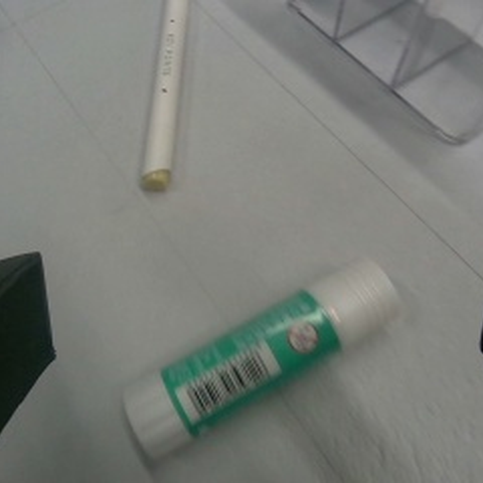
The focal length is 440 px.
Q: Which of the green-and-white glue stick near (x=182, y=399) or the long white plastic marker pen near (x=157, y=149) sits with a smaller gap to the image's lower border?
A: the green-and-white glue stick
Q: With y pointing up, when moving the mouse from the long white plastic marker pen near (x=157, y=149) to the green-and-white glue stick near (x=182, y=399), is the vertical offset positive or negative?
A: negative
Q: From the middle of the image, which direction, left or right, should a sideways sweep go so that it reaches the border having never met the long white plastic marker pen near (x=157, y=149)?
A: right
